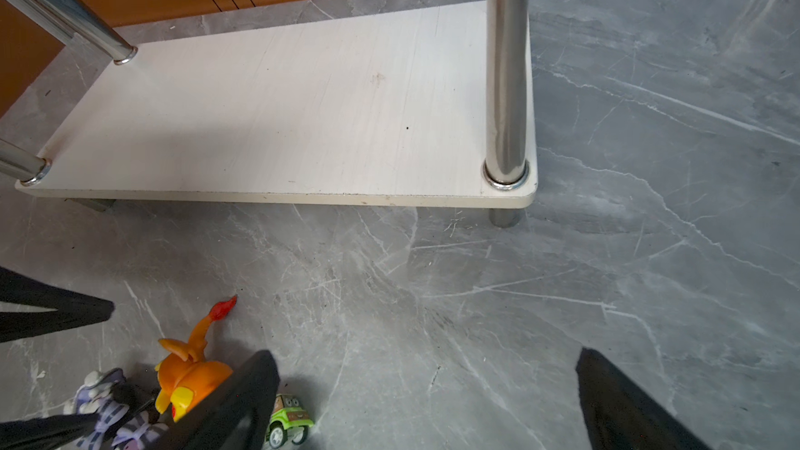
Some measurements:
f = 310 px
Question: Which sideways direction, as seen in the image, moves the gripper away from the green car at (292, 419)?
Answer: right

Question: Is the glossy orange plastic dragon at (192, 376) placed to the right of the hand?
Answer: No.

Question: Is 160 millimetres of forward travel enough to carry the fingertips beyond the point where they line up with the glossy orange plastic dragon at (192, 376)?
Answer: Yes.

